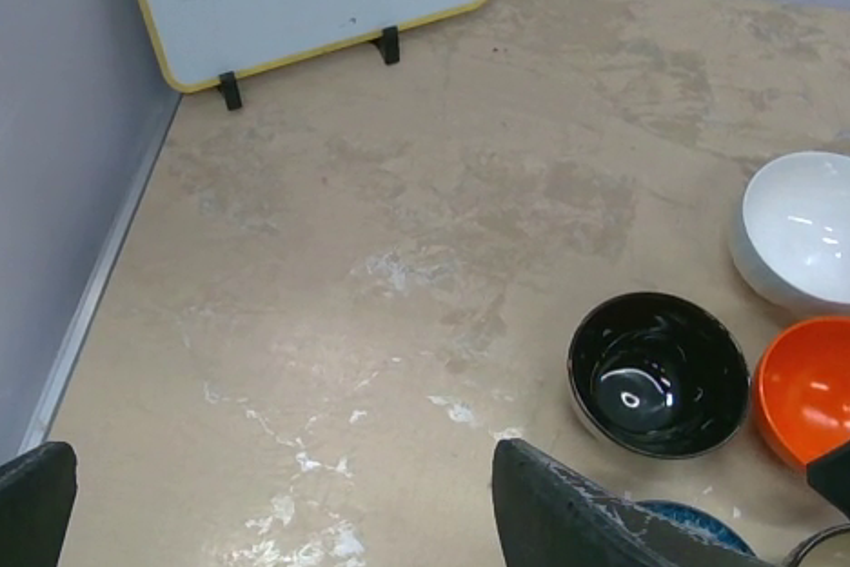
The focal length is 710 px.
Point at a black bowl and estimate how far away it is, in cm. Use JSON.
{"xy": [658, 371], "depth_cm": 48.2}
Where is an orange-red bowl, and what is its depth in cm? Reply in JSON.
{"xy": [814, 377], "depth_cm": 46.5}
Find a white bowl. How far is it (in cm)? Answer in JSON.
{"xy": [814, 217], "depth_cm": 50.7}
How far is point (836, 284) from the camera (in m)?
0.498
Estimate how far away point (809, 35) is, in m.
0.613
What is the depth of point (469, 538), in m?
0.470
